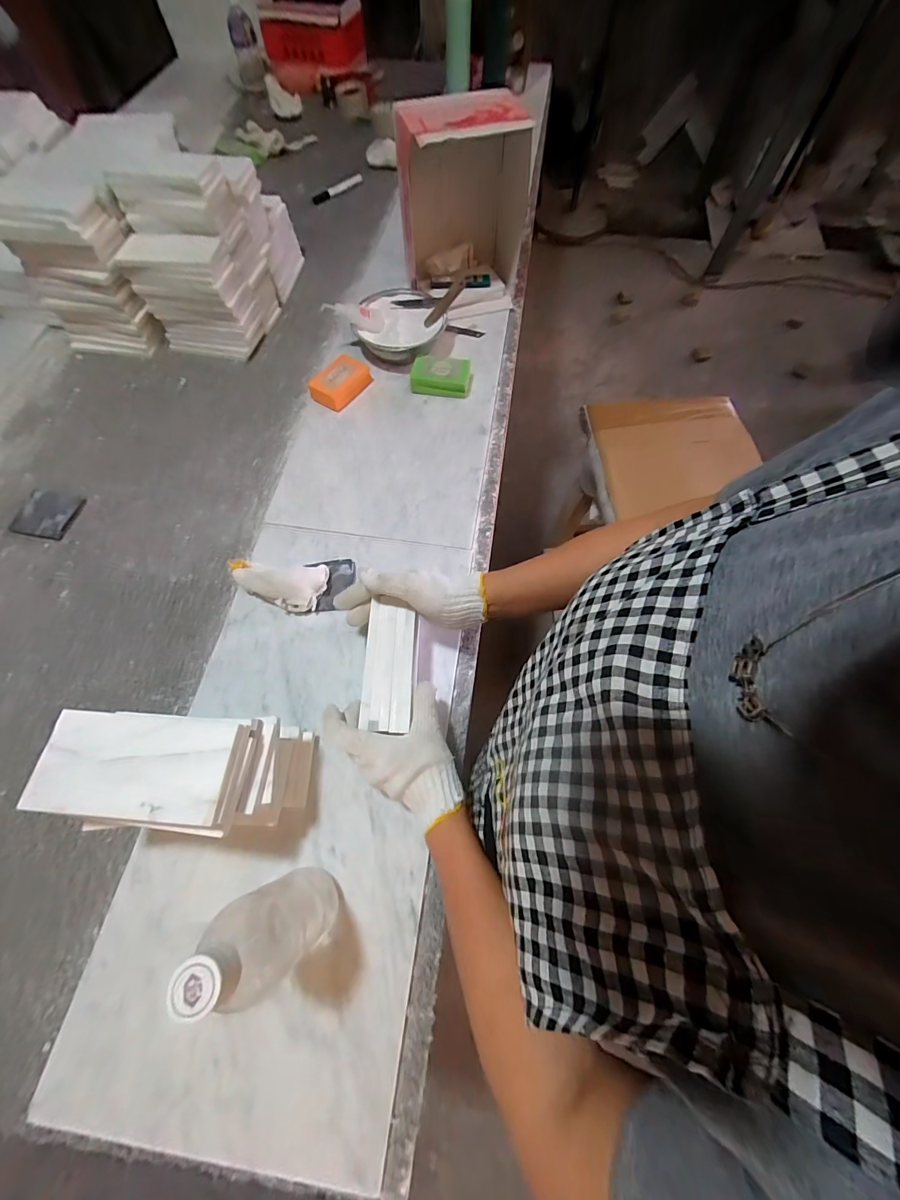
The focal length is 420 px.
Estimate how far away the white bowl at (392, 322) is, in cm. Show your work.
Edges: (350, 325), (445, 325)
True size ≈ 16.8 cm
Size in the image = 445 - 350 = 95 px
Distance from the camera = focal length · true size / size in the image = 420 · 16.8 / 95 = 74.3 cm
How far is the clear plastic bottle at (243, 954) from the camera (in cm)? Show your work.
Edges: (174, 1019), (330, 874)
True size ≈ 16.5 cm
Size in the image = √((330 - 174)² + (1019 - 874)²) = 213 px
Distance from the camera = focal length · true size / size in the image = 420 · 16.5 / 213 = 32.5 cm
